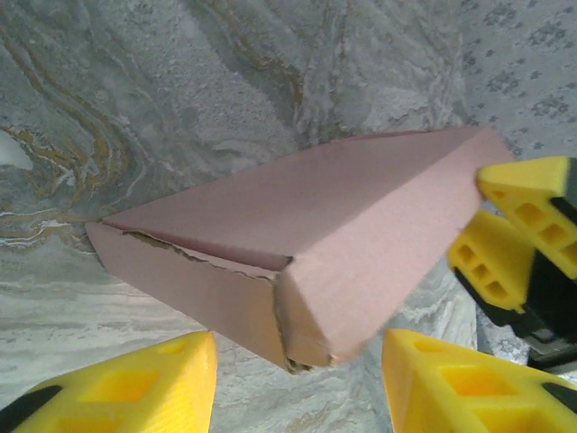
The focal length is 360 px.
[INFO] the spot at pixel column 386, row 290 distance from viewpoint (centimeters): 10.9
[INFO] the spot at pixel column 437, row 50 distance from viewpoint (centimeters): 48.5
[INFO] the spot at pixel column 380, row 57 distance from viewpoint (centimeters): 37.6
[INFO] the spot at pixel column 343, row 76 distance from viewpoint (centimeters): 33.0
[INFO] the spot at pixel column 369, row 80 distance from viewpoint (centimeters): 36.0
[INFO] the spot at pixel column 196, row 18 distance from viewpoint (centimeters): 22.2
